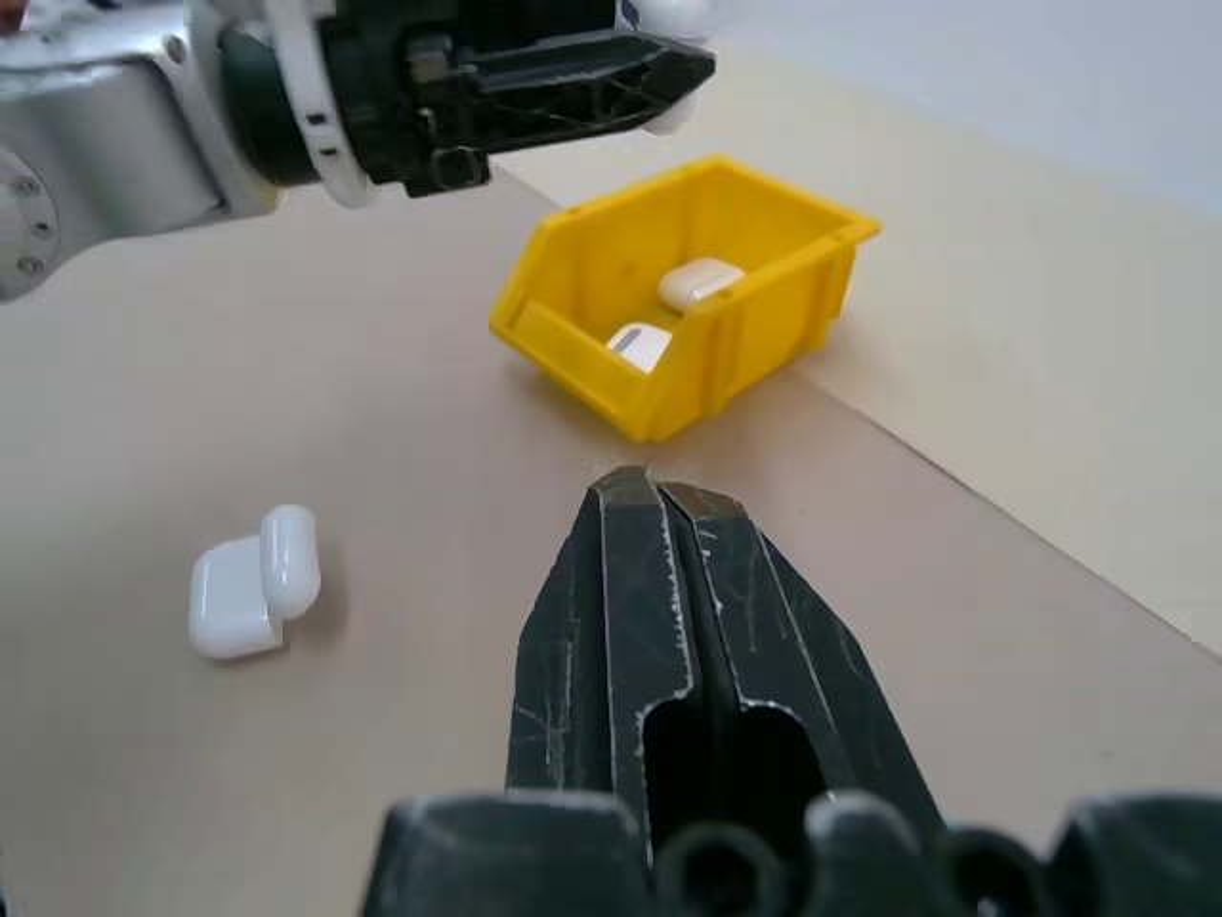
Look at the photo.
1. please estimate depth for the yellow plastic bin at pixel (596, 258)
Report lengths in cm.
39.2cm
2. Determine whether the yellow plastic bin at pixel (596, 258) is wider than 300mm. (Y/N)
N
